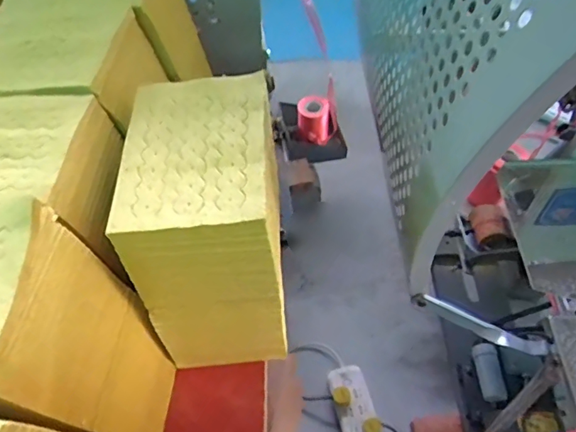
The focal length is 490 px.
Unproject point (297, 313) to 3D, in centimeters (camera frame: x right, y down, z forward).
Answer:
(2.8, 28.7, 143.9)

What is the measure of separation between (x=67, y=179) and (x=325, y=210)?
1.202 metres

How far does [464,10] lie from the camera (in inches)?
15.85

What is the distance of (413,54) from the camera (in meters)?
0.498

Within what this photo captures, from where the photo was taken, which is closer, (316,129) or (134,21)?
(134,21)

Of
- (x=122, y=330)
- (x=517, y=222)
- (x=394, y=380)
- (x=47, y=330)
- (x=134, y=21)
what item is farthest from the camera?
(x=394, y=380)

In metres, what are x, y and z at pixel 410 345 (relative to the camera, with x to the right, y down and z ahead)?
(0.347, 0.367, 1.389)

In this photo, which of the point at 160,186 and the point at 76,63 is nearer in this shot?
the point at 160,186

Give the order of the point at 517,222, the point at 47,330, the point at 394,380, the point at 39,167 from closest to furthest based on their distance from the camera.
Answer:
the point at 47,330 < the point at 39,167 < the point at 517,222 < the point at 394,380

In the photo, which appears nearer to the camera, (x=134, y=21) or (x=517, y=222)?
(x=134, y=21)

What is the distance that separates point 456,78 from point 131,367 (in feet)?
1.216

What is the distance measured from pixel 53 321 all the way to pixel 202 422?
0.201 meters

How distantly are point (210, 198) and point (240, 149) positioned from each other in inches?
1.98

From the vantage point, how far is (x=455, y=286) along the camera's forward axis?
1.289 meters

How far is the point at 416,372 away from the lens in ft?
4.464

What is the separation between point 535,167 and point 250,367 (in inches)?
25.13

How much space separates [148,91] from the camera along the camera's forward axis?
1.418 feet

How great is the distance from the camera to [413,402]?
1312 millimetres

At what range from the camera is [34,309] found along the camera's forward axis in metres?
0.322

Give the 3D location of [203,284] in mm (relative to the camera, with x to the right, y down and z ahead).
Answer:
(-70, 57, 407)

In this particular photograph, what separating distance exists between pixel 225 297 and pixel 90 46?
25.4cm

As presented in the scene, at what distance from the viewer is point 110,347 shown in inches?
15.91

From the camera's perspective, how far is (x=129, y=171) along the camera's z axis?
15.07 inches
